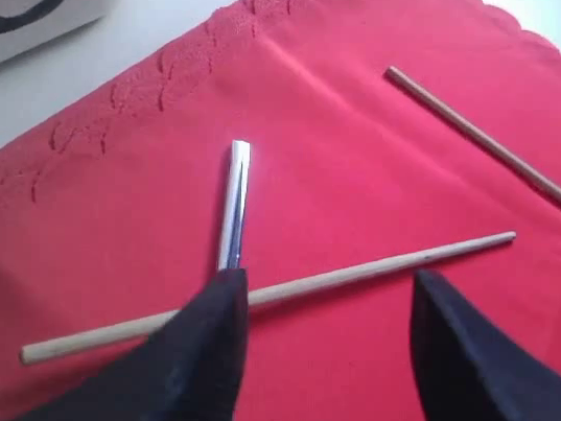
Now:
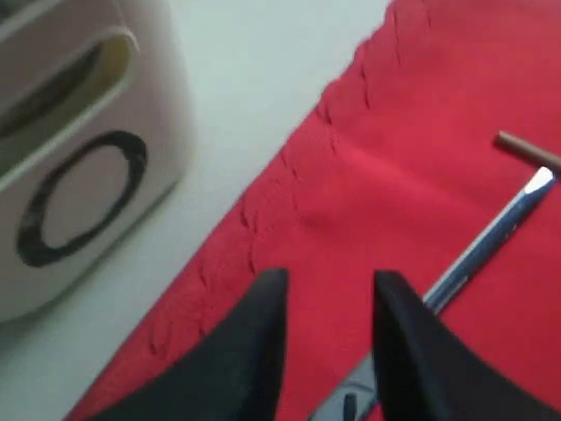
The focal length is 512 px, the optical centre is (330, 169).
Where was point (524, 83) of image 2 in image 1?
[416, 35]
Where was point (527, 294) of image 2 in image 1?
[389, 177]
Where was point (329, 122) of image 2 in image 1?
[253, 12]
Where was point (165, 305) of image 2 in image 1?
[69, 113]
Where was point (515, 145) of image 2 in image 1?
[401, 75]
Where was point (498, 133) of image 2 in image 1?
[389, 66]
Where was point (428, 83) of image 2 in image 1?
[342, 11]
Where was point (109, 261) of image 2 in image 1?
[13, 68]
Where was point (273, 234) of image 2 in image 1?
[185, 84]
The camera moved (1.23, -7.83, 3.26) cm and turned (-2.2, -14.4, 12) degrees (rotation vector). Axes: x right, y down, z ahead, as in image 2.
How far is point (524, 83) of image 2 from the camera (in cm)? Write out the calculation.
Same point in image 1: (416, 35)
Lens distortion: small
Corrected for the turn = (416, 35) rotated by (2.2, 14.4, -12) degrees = (522, -27)
Disparity in y = -27 - 83 = -110 px
Pixels from centre = -27 - 169 = -196 px
Depth = (focal length * move down - pixels from centre * move ahead) / disparity = (512 * (-7.83) - (-196) * 3.26) / (-110) = (-4008.96 - (-638.96)) / (-110) = -3370 / (-110) = 30.6 cm
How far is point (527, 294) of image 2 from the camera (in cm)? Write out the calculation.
Same point in image 1: (389, 177)
Lens distortion: small
Corrected for the turn = (389, 177) rotated by (2.2, 14.4, -12) degrees = (524, 130)
Disparity in y = 130 - 294 = -164 px
Pixels from centre = 130 - 169 = -39 px
Depth = (focal length * move down - pixels from centre * move ahead) / disparity = (512 * (-7.83) - (-39) * 3.26) / (-164) = (-4008.96 - (-127.14)) / (-164) = -3881.82 / (-164) = 23.7 cm
